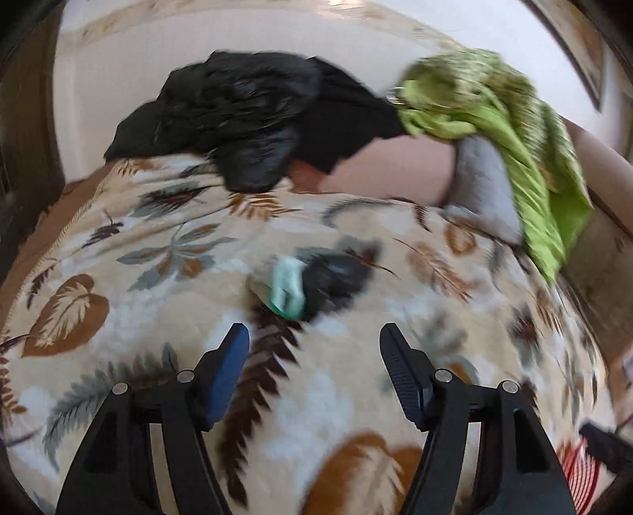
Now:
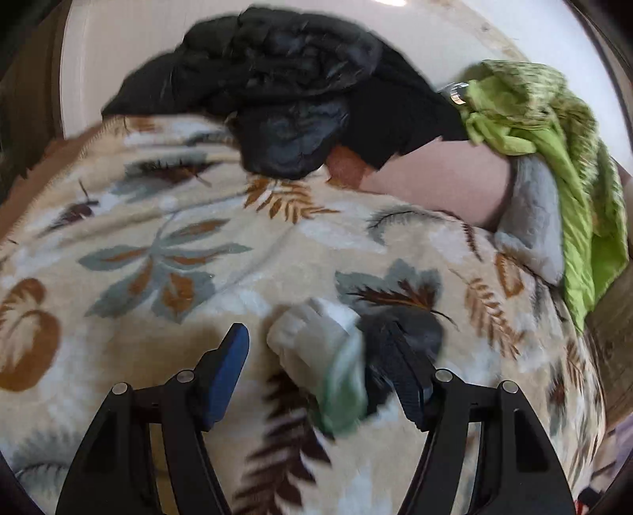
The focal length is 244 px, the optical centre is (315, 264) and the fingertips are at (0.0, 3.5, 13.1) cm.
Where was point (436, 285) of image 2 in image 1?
[378, 249]
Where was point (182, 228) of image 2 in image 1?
[189, 232]
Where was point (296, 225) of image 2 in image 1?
[267, 222]
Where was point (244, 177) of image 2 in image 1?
[227, 195]
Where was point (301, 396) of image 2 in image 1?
[273, 319]
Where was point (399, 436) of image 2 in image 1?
[352, 347]
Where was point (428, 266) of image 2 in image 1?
[372, 237]
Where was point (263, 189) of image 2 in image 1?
[241, 201]
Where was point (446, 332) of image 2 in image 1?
[385, 279]
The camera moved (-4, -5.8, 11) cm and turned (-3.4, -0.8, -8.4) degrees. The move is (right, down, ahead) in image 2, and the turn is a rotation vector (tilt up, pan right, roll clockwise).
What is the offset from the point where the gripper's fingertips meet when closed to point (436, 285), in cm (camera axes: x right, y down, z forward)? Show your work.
Same point in image 1: (378, 249)
Lens distortion: too large to triangulate
Depth ≈ 28.6 cm
Right of the camera ≈ 15.7 cm
Down from the camera ≈ 2.7 cm
Offset = (right, down, depth) - fingertips = (15.7, 2.7, 28.6) - (0.0, 3.5, 13.1) = (15.7, -0.8, 15.5) cm
Between the fingers? no
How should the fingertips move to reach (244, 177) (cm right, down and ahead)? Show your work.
Same point in image 1: (227, 195)
Lens distortion: too large to triangulate
Depth ≈ 30.3 cm
Right of the camera ≈ -9.5 cm
Down from the camera ≈ -11.7 cm
Offset = (right, down, depth) - fingertips = (-9.5, -11.7, 30.3) - (0.0, 3.5, 13.1) = (-9.5, -15.2, 17.2) cm
Between the fingers? no
